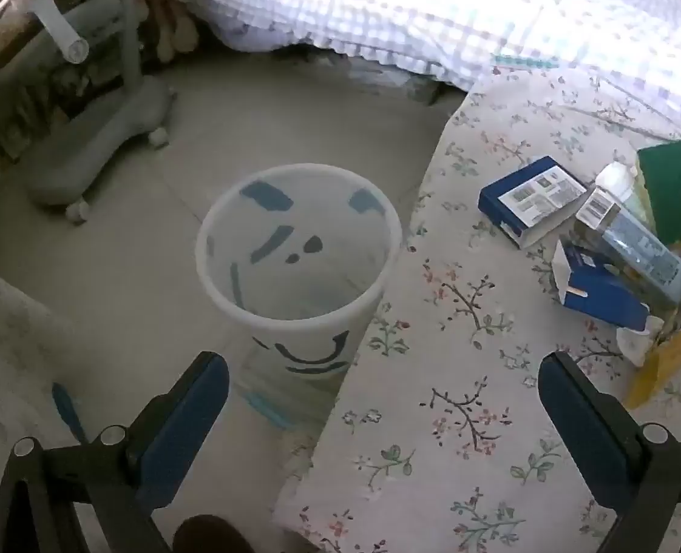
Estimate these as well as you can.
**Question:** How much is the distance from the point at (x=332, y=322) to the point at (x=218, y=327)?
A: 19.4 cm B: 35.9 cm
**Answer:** B

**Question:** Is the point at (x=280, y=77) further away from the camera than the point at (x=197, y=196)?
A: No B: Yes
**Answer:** B

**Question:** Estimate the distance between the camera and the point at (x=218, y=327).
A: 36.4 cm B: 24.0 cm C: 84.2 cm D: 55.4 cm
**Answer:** D

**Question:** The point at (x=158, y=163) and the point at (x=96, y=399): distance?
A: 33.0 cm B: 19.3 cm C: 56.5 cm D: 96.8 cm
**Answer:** C

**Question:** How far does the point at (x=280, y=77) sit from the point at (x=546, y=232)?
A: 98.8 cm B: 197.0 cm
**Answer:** A

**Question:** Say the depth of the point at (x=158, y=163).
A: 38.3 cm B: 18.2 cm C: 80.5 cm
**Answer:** C

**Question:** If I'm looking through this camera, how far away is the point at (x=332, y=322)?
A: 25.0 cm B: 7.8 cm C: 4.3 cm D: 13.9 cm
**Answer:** A

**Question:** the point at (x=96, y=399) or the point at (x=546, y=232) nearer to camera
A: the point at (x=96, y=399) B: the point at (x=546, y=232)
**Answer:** B

